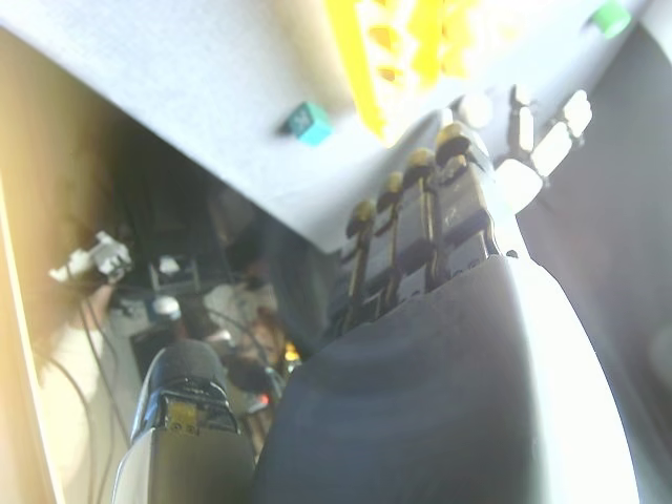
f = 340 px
**Distance of pixel [552, 104] from the lens (cm)? A rough figure will do. Digits only.**
58

**how far away is pixel [194, 406] from the camera in this shot
Use cm. A rough figure will do. Digits only.**
8

**how far is it pixel [555, 214] to pixel [552, 104]
Use cm. A rough figure will do. Digits only.**
28

**Distance to pixel [296, 272] exceeds distance to pixel [187, 468] by how much (cm)? A rough figure will do. Digits only.**
56

**Which is closer to the camera if you compare pixel [555, 214] and pixel [527, 78]?**
pixel [527, 78]

**Estimate the distance between the camera and pixel [522, 120]. Use cm. A rough figure will do. Digits only.**
41

